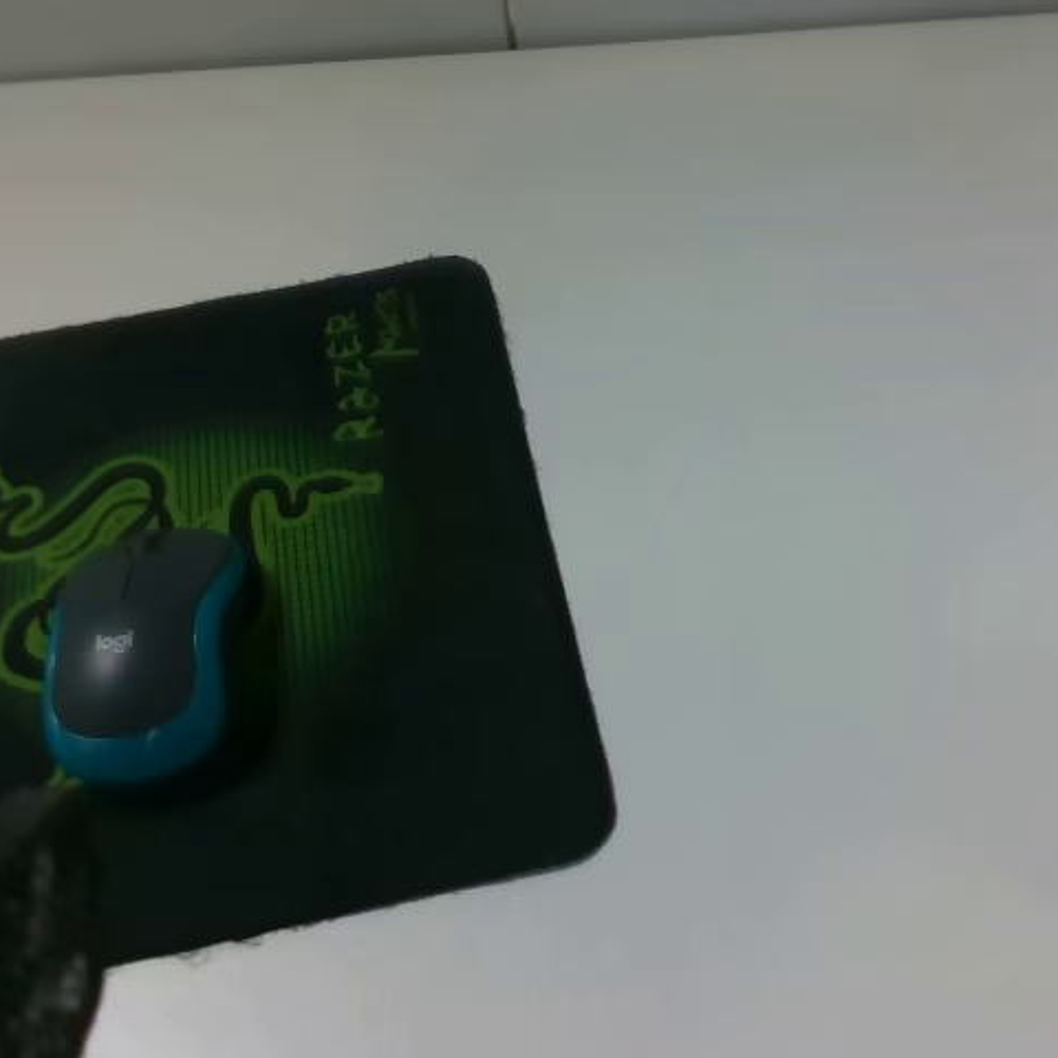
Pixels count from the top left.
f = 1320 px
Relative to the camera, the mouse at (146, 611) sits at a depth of 16 in.
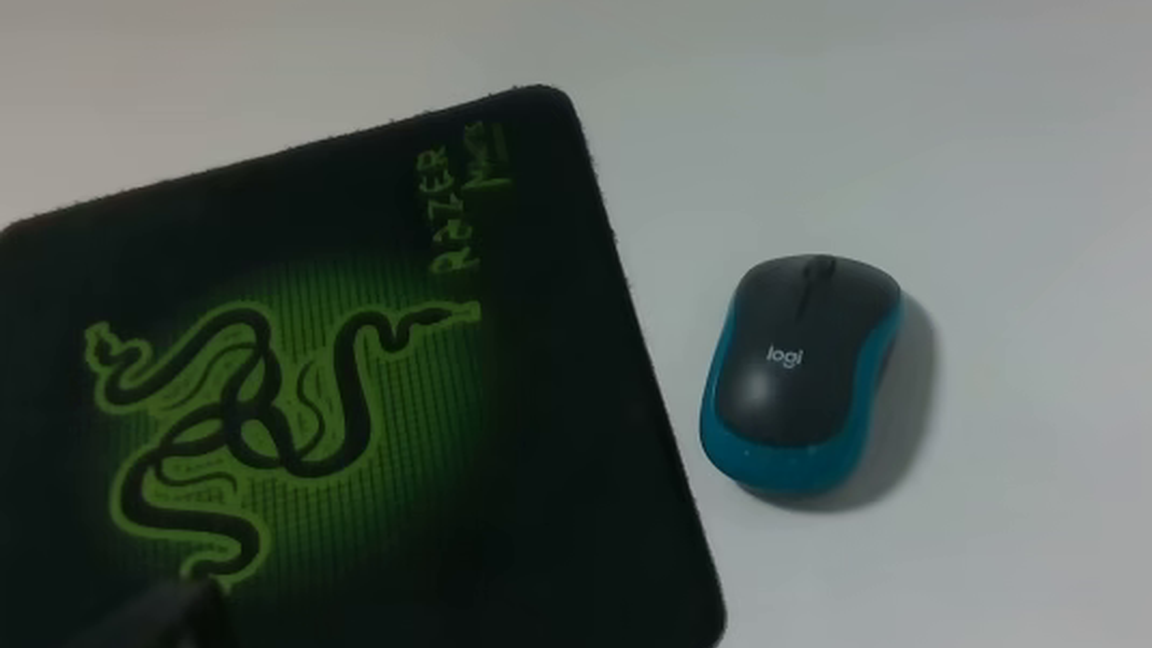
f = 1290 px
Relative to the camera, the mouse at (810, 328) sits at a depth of 16 in.
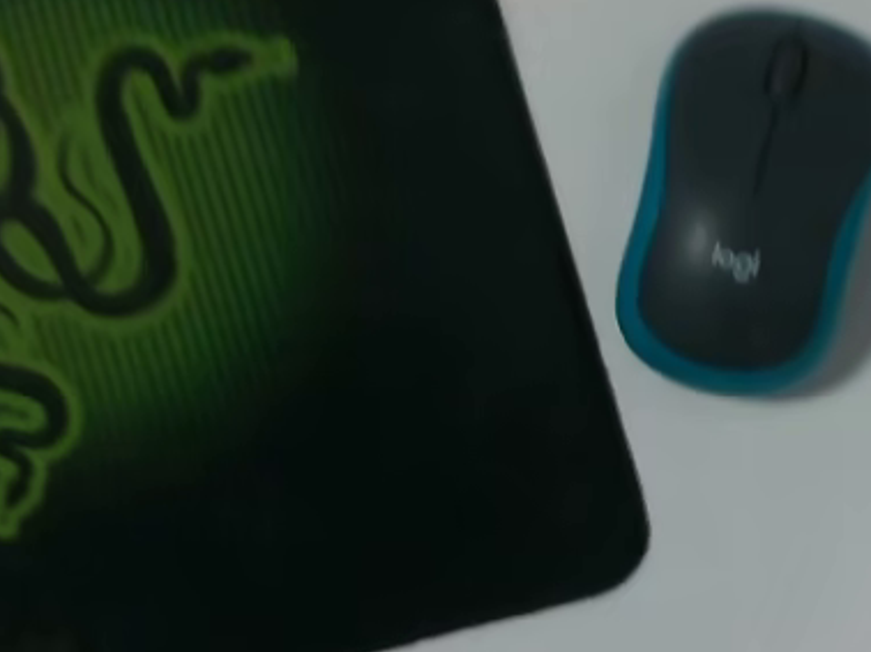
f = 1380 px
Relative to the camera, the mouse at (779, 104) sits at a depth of 13 in.
